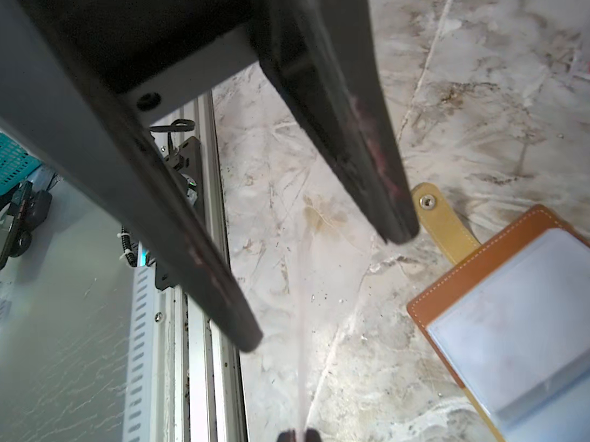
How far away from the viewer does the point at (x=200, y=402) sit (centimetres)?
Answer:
30.7 centimetres
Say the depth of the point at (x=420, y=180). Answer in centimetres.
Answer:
28.5 centimetres
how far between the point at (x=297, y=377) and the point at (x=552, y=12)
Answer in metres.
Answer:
0.328 metres
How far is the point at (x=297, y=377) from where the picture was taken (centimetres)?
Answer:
26.6 centimetres
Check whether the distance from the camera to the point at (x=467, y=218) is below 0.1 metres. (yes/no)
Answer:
no
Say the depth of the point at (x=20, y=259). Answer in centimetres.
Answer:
67.4 centimetres
